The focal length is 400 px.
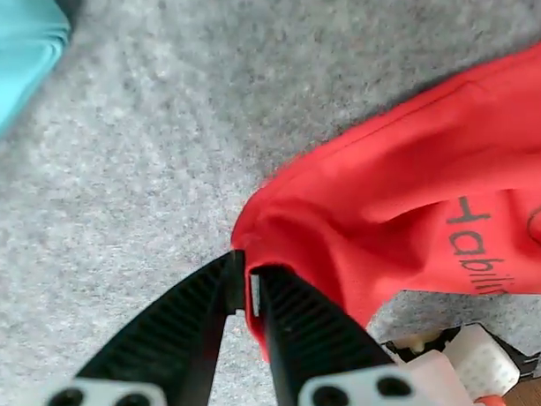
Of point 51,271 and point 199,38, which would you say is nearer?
point 199,38

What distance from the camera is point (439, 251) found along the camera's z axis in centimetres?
17.4

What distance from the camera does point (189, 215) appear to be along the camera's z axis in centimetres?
16.4

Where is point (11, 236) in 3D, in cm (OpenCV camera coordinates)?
(-10.3, 1.4, 15.9)

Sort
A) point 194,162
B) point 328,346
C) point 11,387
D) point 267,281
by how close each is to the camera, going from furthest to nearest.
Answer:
point 11,387
point 194,162
point 267,281
point 328,346

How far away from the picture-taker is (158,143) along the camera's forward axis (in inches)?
5.72

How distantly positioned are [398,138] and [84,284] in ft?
0.477

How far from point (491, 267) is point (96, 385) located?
0.168 meters

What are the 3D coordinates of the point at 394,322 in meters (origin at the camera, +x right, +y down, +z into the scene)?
(0.067, 0.065, 0.221)

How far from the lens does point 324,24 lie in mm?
132

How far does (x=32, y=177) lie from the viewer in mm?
146

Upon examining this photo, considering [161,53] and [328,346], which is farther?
[161,53]

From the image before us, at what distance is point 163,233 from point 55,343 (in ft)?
0.287

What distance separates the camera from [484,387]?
237 millimetres

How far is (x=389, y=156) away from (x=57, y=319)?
0.165m

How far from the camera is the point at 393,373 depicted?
0.079 m

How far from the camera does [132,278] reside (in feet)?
0.587

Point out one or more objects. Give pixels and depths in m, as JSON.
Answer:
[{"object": "red shirt", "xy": [432, 185], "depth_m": 0.148}]
